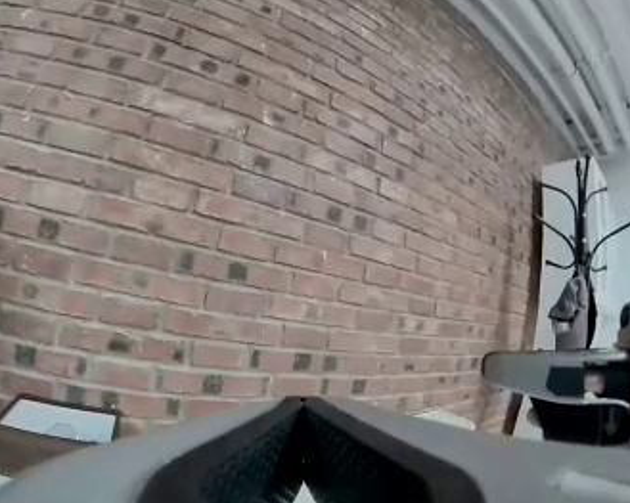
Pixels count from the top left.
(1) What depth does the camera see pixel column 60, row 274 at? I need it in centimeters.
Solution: 39.8
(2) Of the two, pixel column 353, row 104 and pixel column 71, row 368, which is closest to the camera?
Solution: pixel column 71, row 368
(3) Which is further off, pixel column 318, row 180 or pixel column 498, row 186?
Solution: pixel column 498, row 186
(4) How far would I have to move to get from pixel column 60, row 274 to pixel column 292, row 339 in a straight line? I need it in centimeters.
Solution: 47.0
